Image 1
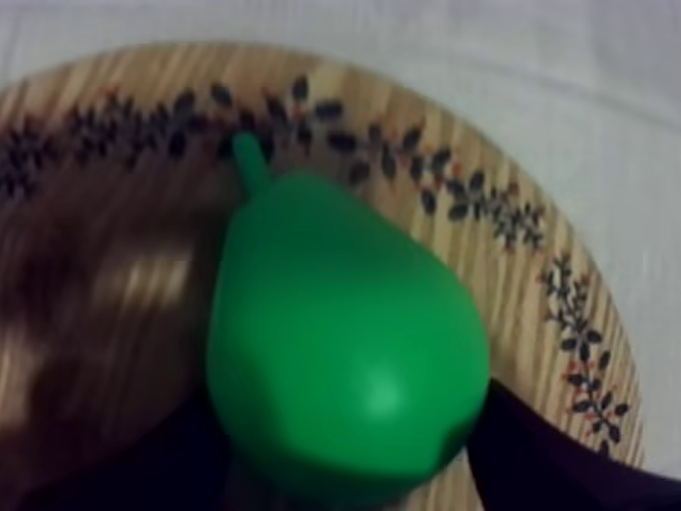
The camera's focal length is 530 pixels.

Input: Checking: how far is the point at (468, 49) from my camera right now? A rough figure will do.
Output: 19 cm
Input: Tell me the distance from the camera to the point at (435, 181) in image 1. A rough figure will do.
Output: 16 cm
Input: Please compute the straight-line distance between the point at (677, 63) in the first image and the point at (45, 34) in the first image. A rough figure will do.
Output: 30 cm
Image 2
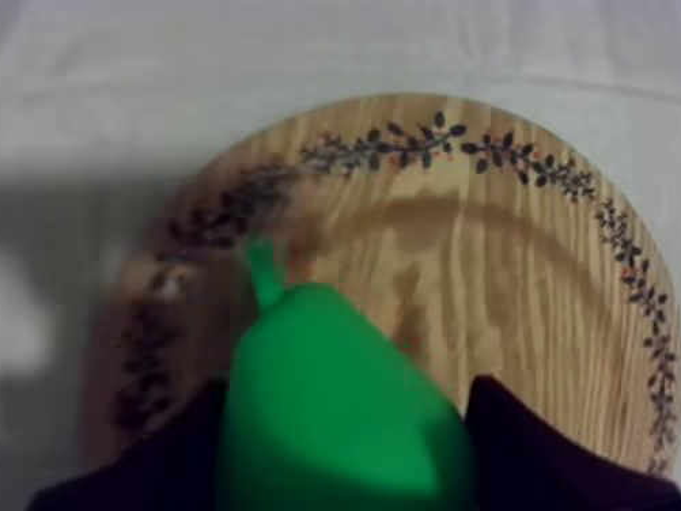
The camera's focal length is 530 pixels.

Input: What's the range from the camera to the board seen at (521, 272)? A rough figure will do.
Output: 25 cm
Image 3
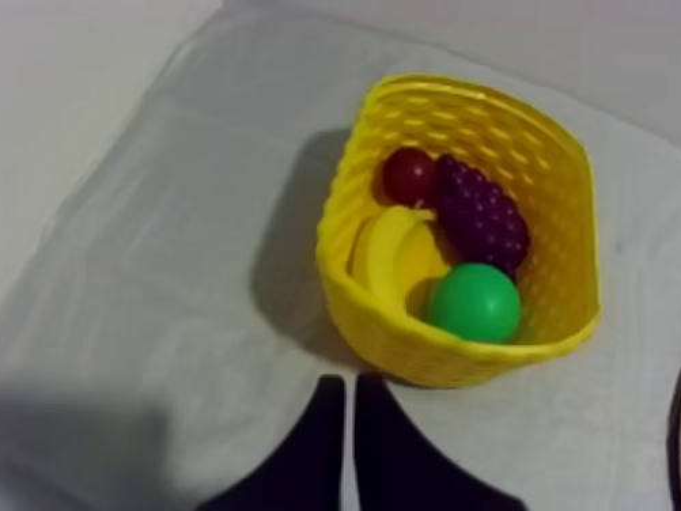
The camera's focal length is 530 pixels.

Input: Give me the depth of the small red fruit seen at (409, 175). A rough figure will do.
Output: 44 cm
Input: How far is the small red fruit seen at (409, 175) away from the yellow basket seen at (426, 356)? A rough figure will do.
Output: 19 cm
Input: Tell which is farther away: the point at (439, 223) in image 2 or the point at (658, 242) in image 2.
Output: The point at (658, 242) in image 2
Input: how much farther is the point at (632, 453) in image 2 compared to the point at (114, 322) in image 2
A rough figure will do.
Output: 5 cm
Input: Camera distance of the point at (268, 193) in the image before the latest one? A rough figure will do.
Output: 23 cm
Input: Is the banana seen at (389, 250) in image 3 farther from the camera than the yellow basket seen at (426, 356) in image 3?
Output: Yep
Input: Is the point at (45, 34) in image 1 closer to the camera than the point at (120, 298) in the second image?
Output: Yep
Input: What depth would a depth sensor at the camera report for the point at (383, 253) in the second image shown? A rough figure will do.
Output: 24 cm
